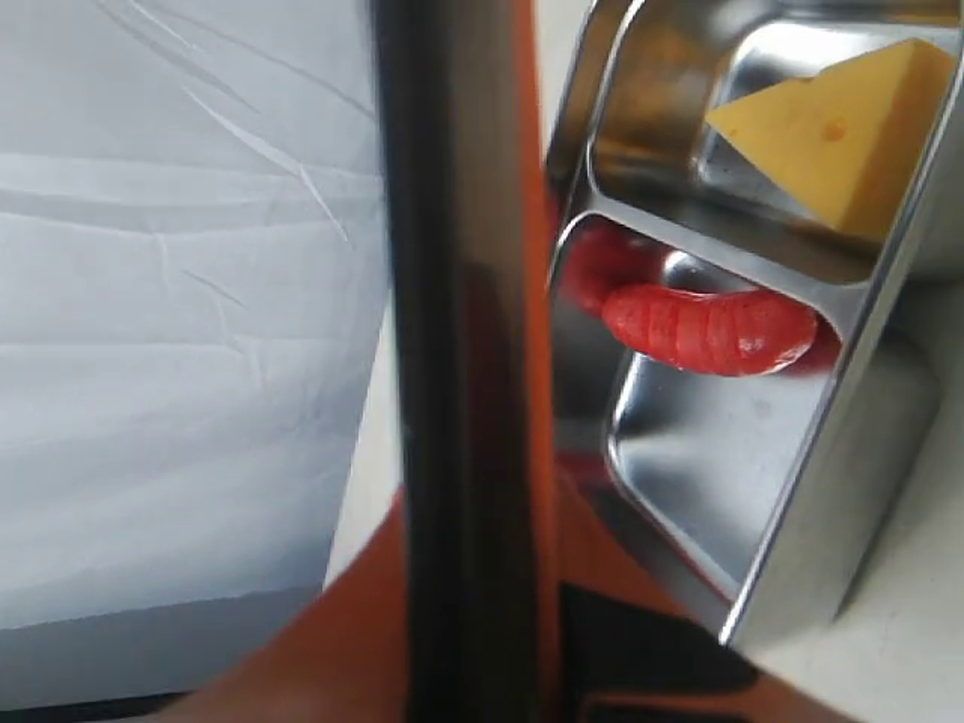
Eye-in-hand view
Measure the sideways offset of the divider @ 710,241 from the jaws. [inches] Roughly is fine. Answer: I'd say 3 in right.
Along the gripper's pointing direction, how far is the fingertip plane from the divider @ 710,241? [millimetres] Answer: Looks like 124 mm.
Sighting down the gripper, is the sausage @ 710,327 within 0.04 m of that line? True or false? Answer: False.
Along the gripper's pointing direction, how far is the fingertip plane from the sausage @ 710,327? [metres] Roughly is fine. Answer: 0.13 m ahead.
